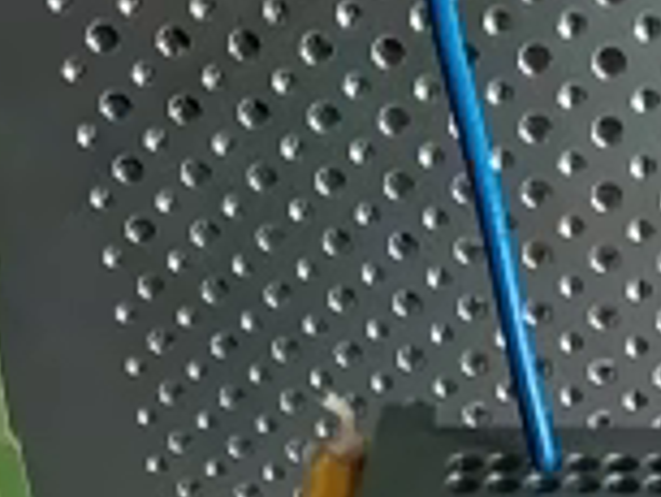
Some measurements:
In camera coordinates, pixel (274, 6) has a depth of 36.3cm.
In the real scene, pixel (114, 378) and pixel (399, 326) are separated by 9.9cm, point to point.
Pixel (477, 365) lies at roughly 40.5cm from the camera.
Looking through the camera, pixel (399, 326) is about 40.1cm away.
